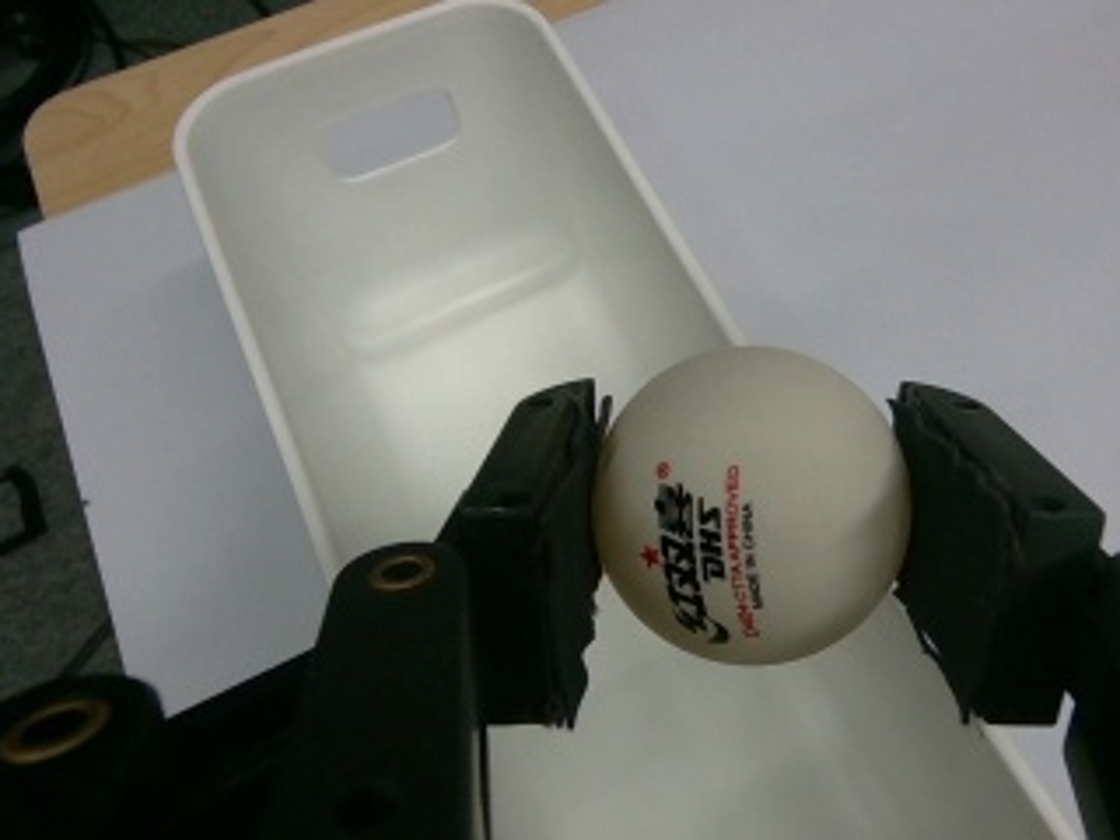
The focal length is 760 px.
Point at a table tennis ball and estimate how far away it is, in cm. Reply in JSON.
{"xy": [750, 484], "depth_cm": 8.2}
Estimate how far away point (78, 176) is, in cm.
33.4
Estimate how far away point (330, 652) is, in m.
0.061
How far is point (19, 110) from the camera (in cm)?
116.7
